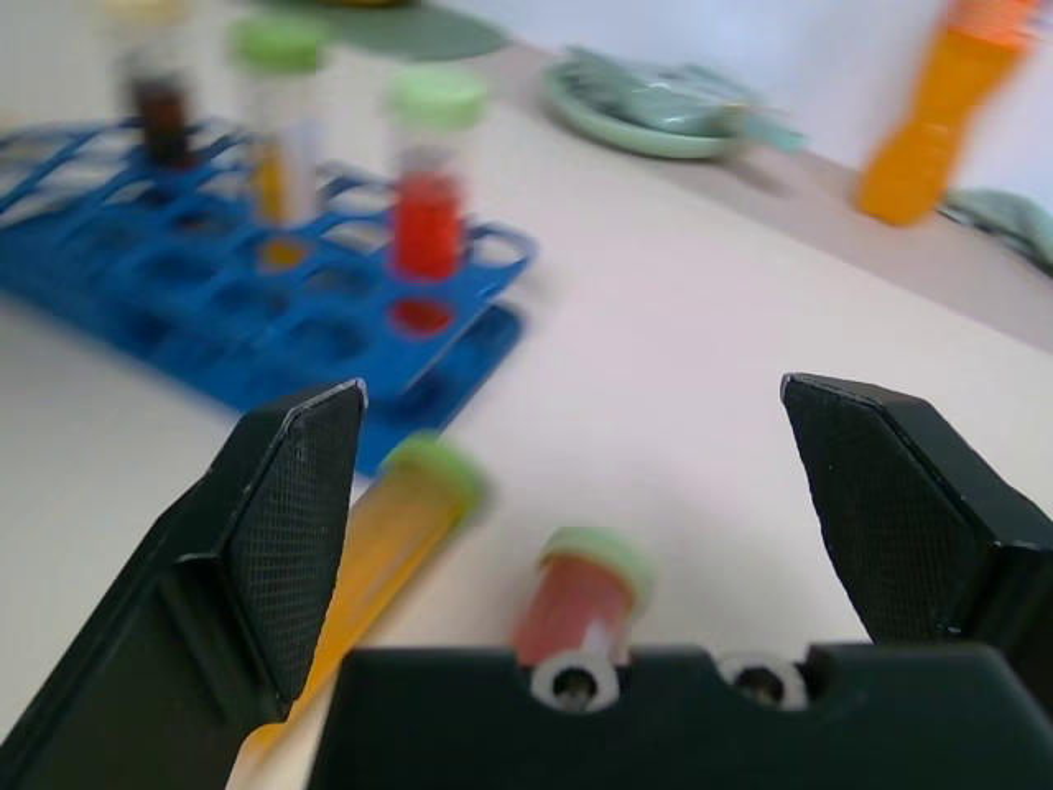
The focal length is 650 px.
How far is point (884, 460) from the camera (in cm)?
7.6
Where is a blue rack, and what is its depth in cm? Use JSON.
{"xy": [137, 254], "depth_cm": 26.7}
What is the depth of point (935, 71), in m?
0.457
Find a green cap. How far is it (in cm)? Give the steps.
Pixel: (445, 99)
Edge pixels: (388, 94), (485, 101)
Apparent size = √((485 − 388)² + (101 − 94)²) = 97 px
Physical size ≈ 3.5 cm
Distance from the camera = focal length × physical size / apparent size = 650 × 3.5 / 97 = 23.5 cm
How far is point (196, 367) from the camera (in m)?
0.255
